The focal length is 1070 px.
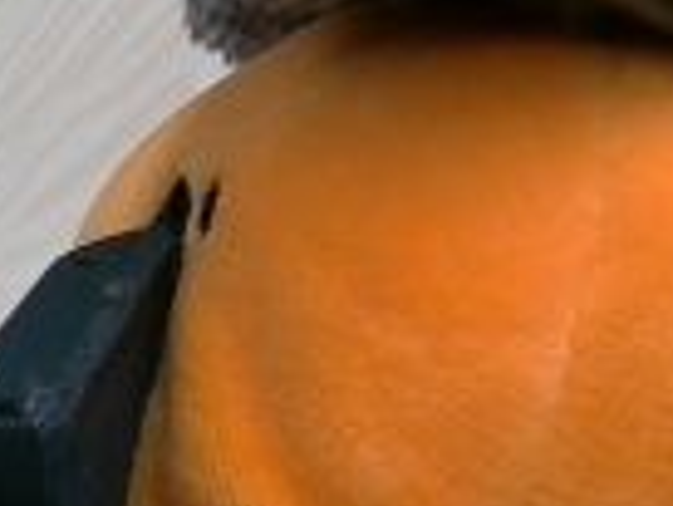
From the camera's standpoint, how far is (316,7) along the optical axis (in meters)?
0.107

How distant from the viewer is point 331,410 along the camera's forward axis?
7.9 centimetres

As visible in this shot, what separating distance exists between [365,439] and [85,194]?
0.221 m

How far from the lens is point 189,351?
8.7cm

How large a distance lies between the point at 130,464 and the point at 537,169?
0.132 feet

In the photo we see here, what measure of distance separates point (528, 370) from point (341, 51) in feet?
0.124

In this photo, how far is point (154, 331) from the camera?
0.292 ft

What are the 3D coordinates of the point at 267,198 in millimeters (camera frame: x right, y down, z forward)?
(-6, -5, 91)

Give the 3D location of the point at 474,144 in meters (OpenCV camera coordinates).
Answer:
(0.014, -0.011, 0.103)

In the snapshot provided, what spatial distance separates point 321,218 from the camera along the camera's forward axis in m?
0.087

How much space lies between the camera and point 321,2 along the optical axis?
105mm

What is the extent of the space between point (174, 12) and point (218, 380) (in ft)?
0.919

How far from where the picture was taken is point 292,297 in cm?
8.4

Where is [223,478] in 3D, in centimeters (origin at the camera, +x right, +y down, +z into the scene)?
(-0.8, 1.7, 7.9)

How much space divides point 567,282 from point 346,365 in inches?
0.69

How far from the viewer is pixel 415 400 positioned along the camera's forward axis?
0.254 feet

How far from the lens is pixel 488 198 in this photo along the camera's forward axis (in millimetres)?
83
